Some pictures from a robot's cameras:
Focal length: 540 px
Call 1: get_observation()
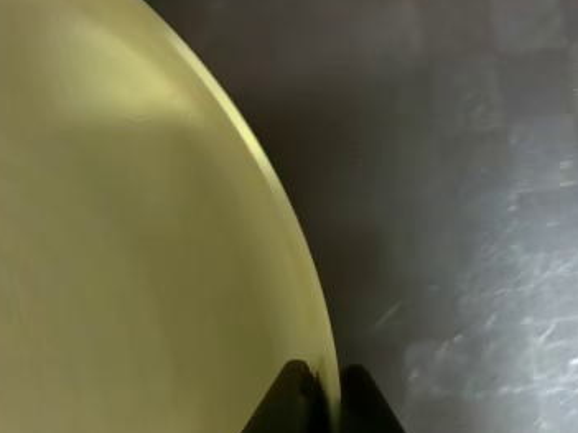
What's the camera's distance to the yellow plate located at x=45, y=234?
10.7 cm
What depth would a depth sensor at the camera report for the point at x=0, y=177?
10.7 cm
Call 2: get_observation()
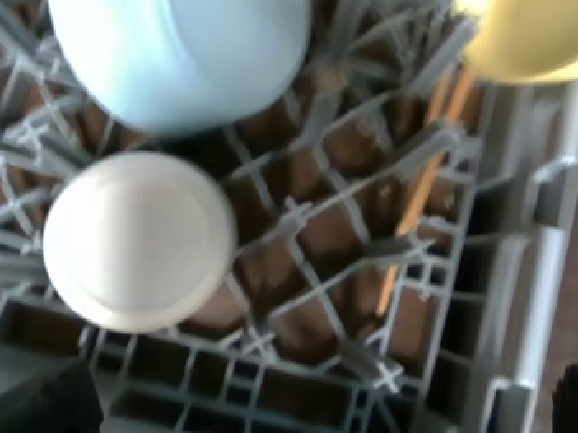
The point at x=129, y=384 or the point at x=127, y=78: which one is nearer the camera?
The point at x=127, y=78
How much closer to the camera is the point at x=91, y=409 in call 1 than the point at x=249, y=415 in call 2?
16.3 cm
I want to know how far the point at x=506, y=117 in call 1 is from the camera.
9.3 cm
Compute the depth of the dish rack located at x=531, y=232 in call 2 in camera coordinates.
22.9 cm
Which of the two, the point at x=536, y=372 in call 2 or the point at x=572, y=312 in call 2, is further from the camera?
The point at x=572, y=312 in call 2
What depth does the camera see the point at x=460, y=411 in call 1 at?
10.4 cm
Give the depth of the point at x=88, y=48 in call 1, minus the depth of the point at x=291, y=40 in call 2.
-15.0 cm
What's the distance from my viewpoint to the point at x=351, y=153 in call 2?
31.1 cm
